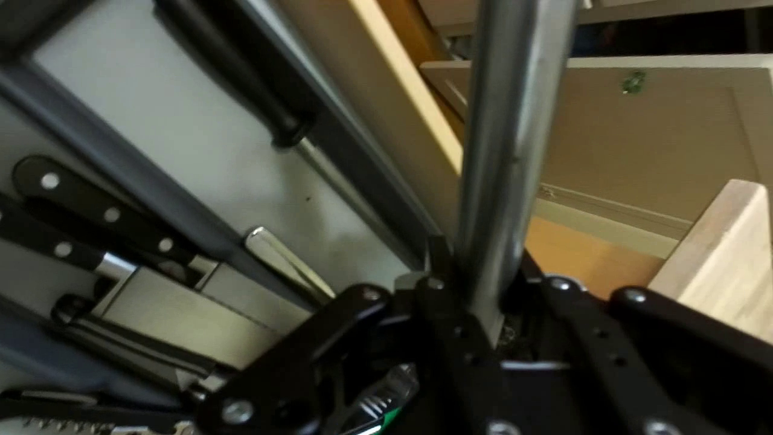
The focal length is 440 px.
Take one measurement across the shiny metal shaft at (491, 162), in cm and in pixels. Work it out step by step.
Physical span ≈ 2.1 cm
Opposite edges: (464, 157), (539, 172)
Apparent span = √((539 − 464)² + (172 − 157)²) = 76 px
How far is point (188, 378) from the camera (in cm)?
31.6
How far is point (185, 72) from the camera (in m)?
0.269
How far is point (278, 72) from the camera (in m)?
0.271
